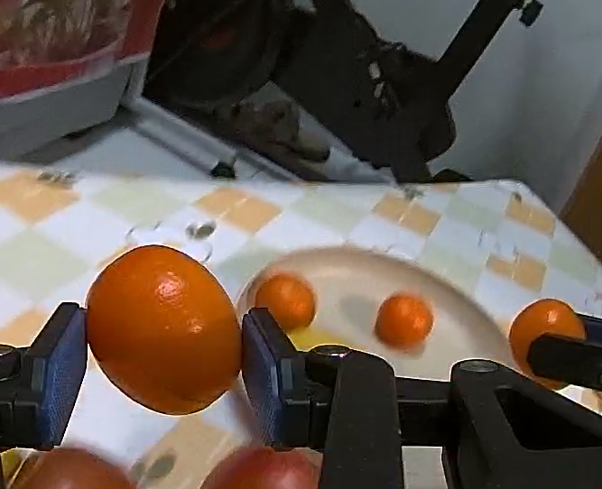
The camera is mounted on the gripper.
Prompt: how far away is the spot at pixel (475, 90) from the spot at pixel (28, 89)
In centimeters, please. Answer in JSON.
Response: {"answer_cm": 99}

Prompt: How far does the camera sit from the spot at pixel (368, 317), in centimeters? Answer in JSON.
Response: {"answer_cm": 46}

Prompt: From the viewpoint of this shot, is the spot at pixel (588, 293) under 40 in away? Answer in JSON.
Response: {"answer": true}

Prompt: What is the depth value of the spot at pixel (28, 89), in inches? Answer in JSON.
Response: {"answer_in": 43}

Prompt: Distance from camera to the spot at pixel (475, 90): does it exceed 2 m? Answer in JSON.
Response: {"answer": false}

